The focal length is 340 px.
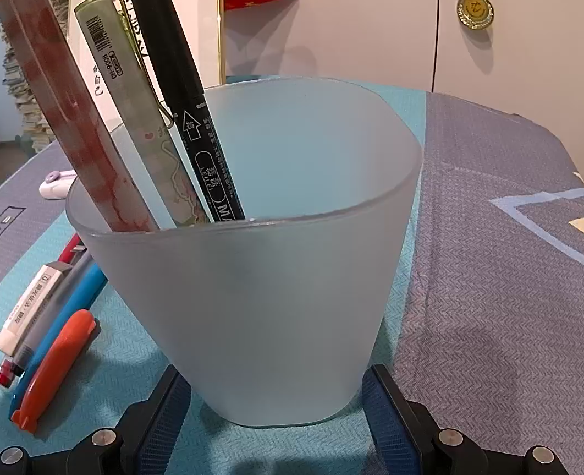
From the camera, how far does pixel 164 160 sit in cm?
8.0

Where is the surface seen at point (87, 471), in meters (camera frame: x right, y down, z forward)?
(-0.045, 0.050, 0.051)

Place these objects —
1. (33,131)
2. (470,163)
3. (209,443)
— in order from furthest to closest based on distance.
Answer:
(33,131), (470,163), (209,443)

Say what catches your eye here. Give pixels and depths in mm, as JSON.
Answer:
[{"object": "orange pen", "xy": [56, 364], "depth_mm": 117}, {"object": "green patterned pen", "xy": [136, 116], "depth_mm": 75}, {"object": "translucent red ruler", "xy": [59, 94], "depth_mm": 49}, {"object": "black marker", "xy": [180, 88], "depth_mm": 78}, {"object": "white eraser", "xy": [29, 306], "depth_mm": 134}, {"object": "frosted cup", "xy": [257, 259], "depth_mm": 55}]

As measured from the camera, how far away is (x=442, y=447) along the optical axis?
65 millimetres

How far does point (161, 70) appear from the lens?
74mm

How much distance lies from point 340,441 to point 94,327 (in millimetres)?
125

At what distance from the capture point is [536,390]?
105mm

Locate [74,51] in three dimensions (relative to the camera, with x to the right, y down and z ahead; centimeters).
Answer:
(-24.0, -22.4, 28.7)

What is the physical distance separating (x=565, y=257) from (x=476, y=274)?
0.07 meters

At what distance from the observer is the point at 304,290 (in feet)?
0.20

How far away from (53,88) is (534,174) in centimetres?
29.4

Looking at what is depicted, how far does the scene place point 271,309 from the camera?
6.3 cm

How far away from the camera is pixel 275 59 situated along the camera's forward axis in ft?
1.87

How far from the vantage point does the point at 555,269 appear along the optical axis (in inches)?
5.93

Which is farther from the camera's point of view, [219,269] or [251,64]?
[251,64]

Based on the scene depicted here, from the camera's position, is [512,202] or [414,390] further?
[512,202]

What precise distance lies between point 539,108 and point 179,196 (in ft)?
1.89
